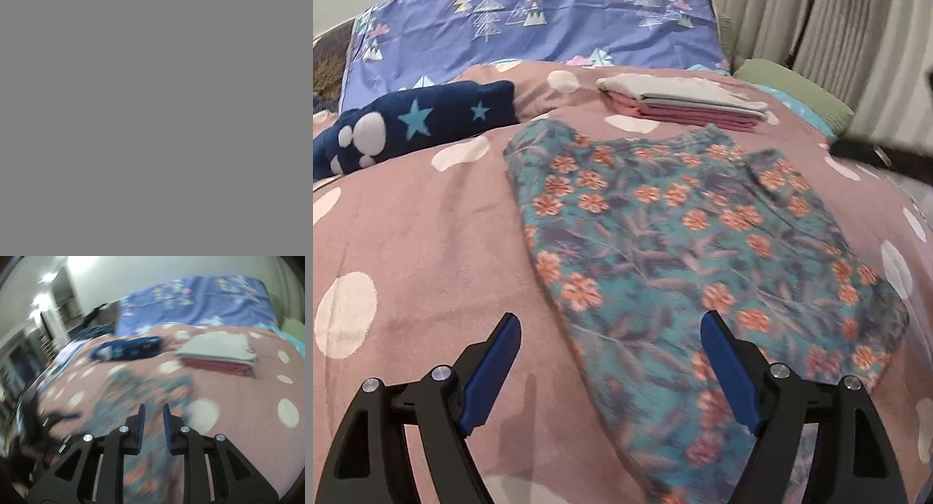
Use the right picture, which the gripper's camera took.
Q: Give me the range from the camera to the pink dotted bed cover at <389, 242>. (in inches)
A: 6.6 inches, roughly.
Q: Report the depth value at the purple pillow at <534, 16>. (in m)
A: 0.644 metres.
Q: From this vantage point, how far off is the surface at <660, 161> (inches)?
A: Maybe 9.4 inches.
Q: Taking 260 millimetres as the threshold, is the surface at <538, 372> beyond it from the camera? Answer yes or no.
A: No
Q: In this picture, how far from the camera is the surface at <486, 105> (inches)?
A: About 12.4 inches.
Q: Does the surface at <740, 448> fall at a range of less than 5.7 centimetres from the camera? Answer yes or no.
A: No
